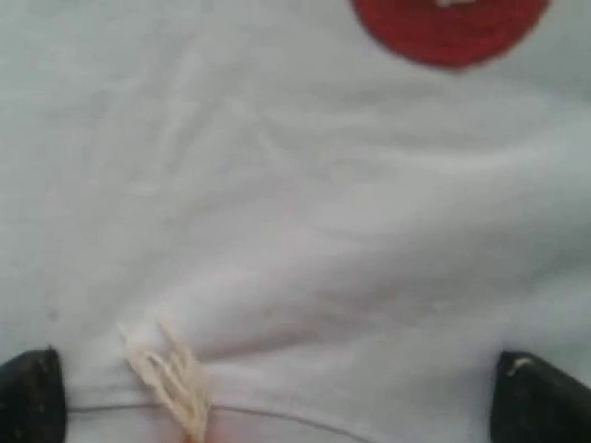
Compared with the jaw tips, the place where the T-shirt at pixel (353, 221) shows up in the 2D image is higher.
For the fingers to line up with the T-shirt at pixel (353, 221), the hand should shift 0.5 inches right.
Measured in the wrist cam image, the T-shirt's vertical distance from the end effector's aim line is 1.5 inches up.
